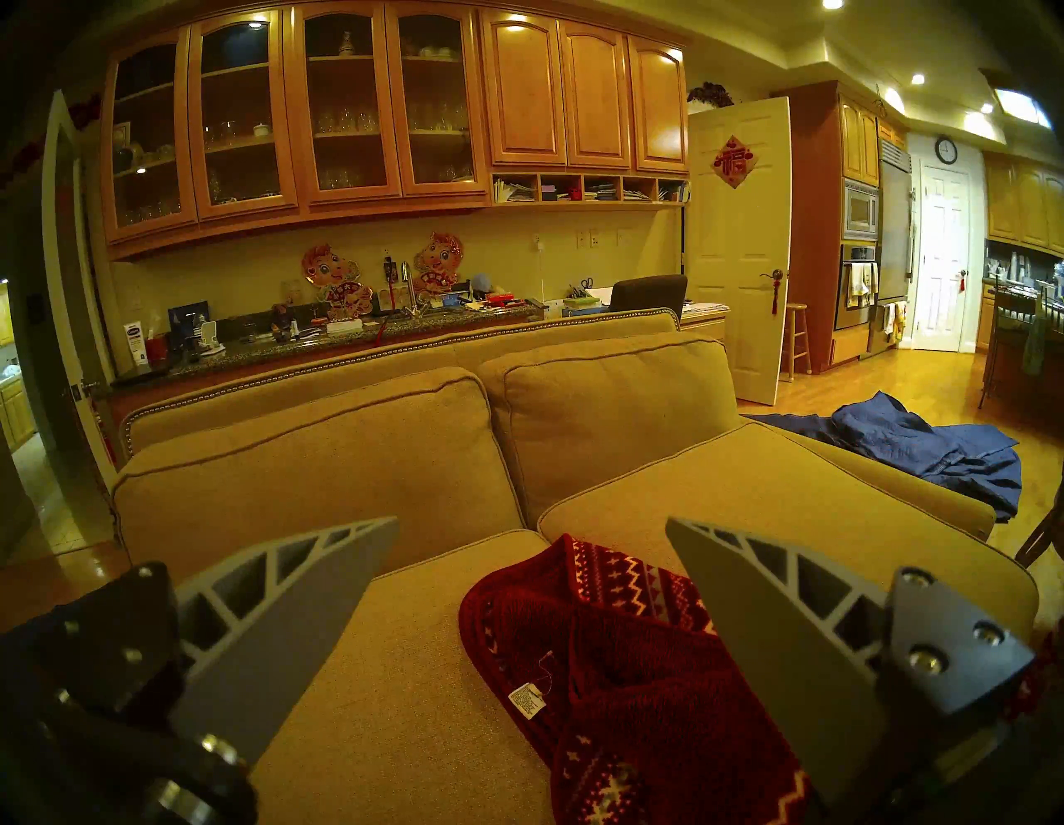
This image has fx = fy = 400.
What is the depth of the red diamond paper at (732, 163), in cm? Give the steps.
Real size ~ 25.3 cm
Endpoints: (720, 177), (747, 147)
Size in pixels = sqrt((747 - 720)**2 + (177 - 147)**2) = 40 px
Depth = focal length * real size / size in pixels = 400 * 25.3 / 40 = 253.0 cm
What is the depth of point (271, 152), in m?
1.439
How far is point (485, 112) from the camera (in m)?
1.746
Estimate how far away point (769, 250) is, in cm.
240.6
